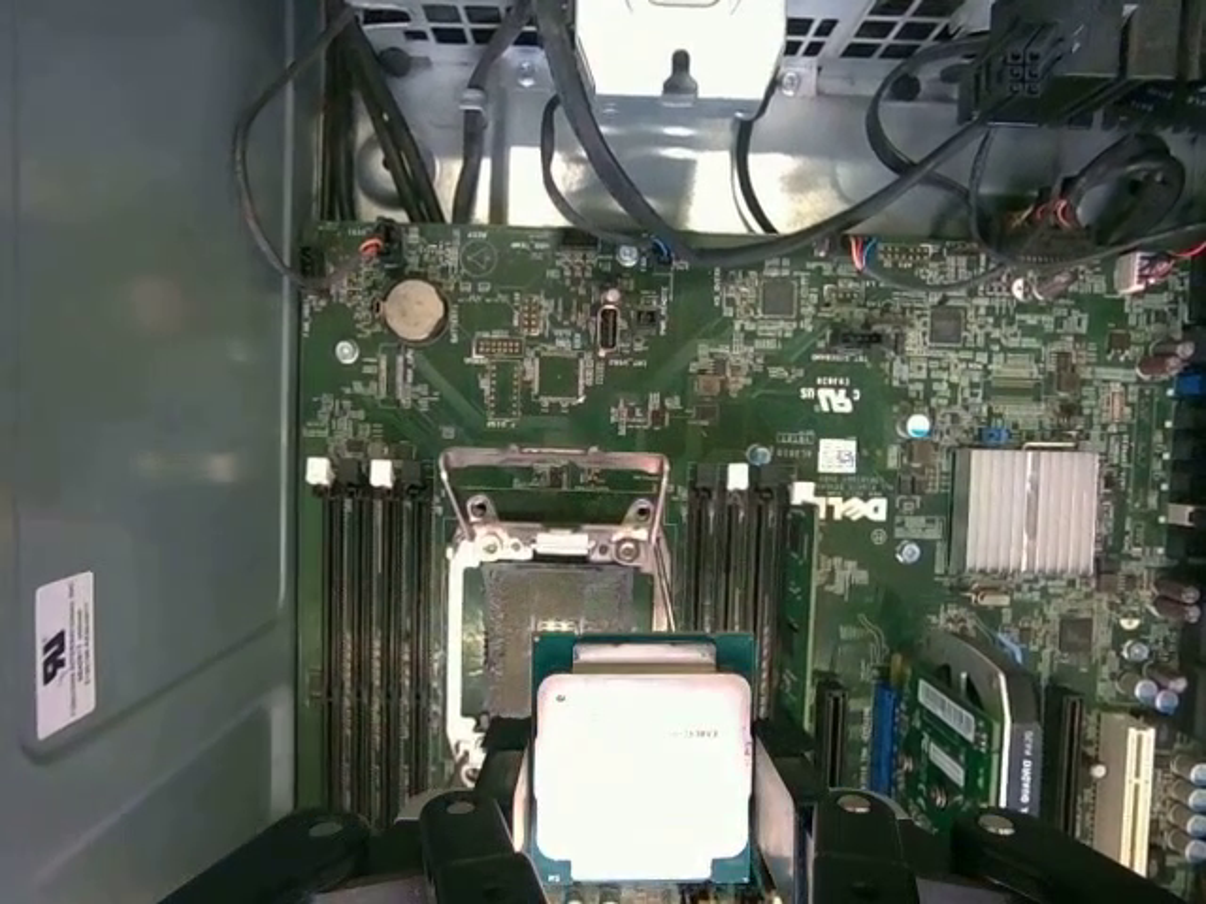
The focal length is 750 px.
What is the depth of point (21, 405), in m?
0.13
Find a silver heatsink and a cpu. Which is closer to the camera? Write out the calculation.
Silver heatsink: at (1026, 511), depth ≈ 24.8 cm
Cpu: at (643, 769), depth ≈ 14.1 cm
Depths: 14.1 < 24.8
Closer: cpu
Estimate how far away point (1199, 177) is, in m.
0.25
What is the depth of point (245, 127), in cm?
21.1
